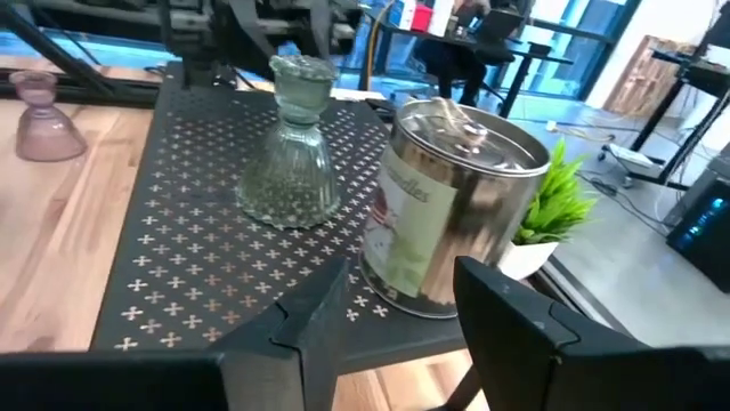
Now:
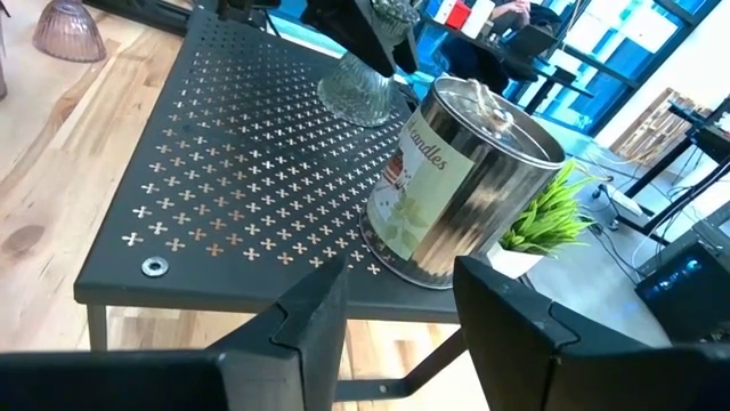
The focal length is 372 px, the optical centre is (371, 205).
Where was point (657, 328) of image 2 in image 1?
[698, 275]
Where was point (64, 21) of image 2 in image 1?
[40, 125]
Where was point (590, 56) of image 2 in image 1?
[560, 24]
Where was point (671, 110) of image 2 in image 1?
[654, 56]
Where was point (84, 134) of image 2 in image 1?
[79, 230]
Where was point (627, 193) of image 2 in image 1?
[633, 147]
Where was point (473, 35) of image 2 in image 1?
[441, 33]
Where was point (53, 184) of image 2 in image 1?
[56, 289]
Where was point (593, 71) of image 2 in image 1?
[567, 37]
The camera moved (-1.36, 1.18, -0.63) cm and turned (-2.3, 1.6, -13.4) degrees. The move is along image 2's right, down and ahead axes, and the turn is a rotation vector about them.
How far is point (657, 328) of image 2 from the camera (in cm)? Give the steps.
Match in image 1: (698, 275)
Lens distortion: small
With the camera's turn undone = (698, 275) rotated by (2.3, -1.6, 13.4) degrees = (654, 328)
Shift in x = 654 − 657 = -3 px, too small to triangulate
Estimated depth ≈ 223.1 cm
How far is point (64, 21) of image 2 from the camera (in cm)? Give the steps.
Match in image 1: (40, 125)
Lens distortion: small
With the camera's turn undone = (40, 125) rotated by (2.3, -1.6, 13.4) degrees = (47, 28)
Shift in x = 47 − 64 = -17 px
Pixels from centre = 47 − 371 = -324 px
Depth = (focal length × move right − pixels from centre × move ahead) / shift = (372 × (-1.36) − (-324) × (-0.63)) / (-17) = (-505.92 − 204.12) / (-17) = -710.04 / (-17) = 41.8 cm
